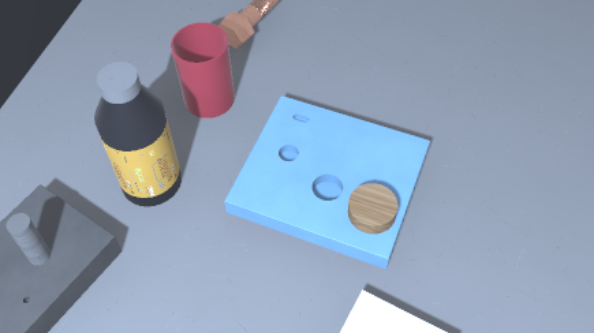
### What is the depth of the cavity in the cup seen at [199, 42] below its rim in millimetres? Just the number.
72

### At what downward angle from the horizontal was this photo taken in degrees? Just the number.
56

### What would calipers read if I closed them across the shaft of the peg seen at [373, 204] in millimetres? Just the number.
40

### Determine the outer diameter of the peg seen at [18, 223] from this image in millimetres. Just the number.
17

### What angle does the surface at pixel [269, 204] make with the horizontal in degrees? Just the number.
0

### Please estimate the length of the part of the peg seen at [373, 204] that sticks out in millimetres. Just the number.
14

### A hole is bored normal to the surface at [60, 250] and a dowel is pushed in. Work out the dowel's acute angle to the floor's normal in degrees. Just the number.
0

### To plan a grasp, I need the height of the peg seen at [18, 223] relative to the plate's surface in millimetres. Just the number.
52

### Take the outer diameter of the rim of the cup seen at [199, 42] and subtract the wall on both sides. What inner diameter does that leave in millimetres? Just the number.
48

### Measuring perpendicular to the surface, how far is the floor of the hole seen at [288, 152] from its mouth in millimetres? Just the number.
9

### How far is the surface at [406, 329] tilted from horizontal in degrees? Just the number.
0

